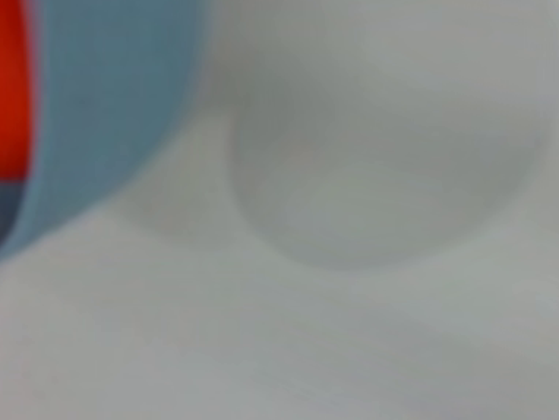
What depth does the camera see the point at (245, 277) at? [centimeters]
about 39.7 cm
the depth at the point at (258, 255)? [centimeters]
about 39.9 cm
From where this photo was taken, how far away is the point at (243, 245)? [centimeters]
about 40.5 cm
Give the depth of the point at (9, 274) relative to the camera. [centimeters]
about 46.7 cm
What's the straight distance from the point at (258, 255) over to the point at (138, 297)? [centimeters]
about 6.3 cm
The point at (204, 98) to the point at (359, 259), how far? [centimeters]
about 13.2 cm
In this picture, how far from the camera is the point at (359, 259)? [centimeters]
about 37.3 cm
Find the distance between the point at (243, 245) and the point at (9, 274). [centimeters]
about 13.6 cm
